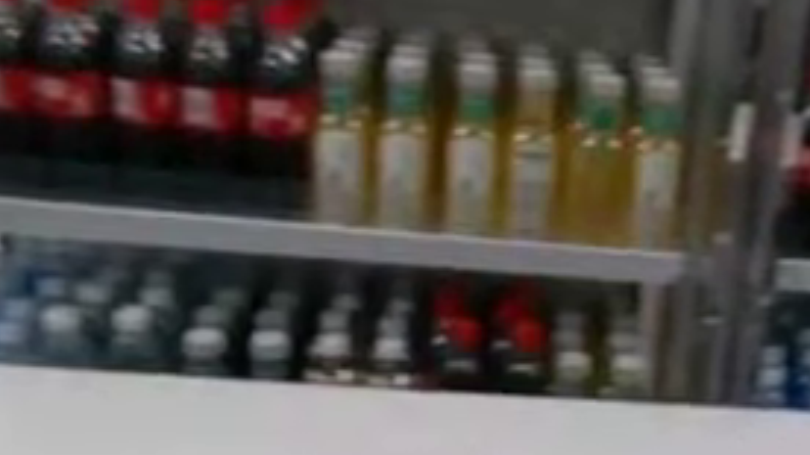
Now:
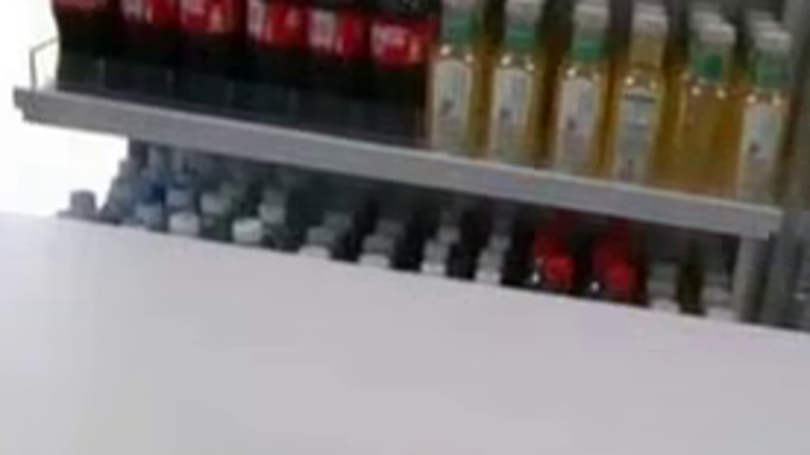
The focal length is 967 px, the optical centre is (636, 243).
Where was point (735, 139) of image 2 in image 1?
[630, 188]
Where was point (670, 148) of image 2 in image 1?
[567, 201]
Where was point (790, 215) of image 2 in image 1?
[691, 259]
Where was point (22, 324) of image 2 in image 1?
out of view
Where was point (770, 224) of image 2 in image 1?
[672, 269]
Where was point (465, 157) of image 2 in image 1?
[357, 226]
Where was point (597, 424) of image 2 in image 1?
out of view
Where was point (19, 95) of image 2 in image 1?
out of view
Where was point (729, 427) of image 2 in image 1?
out of view
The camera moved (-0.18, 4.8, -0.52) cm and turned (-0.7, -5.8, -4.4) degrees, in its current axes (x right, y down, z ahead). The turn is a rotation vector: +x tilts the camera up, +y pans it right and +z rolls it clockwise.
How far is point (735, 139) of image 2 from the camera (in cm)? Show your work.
Same point in image 1: (630, 188)
Lens distortion: small
With the camera's turn undone = (630, 188) rotated by (0.7, 5.8, 4.4) degrees = (733, 179)
Disparity in y = 179 - 139 = 40 px
Pixels from centre = 179 - 243 = -64 px
Depth = (focal length * move down - pixels from centre * move ahead) / disparity = (967 * 4.8 - (-64) * (-0.52)) / 40 = (4641.6 - 33.28) / 40 = 4608.32 / 40 = 115.2 cm
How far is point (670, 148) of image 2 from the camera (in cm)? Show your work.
Same point in image 1: (567, 201)
Lens distortion: small
With the camera's turn undone = (567, 201) rotated by (0.7, 5.8, 4.4) degrees = (669, 188)
Disparity in y = 188 - 148 = 40 px
Pixels from centre = 188 - 243 = -55 px
Depth = (focal length * move down - pixels from centre * move ahead) / disparity = (967 * 4.8 - (-55) * (-0.52)) / 40 = (4641.6 - 28.6) / 40 = 4613 / 40 = 115.3 cm
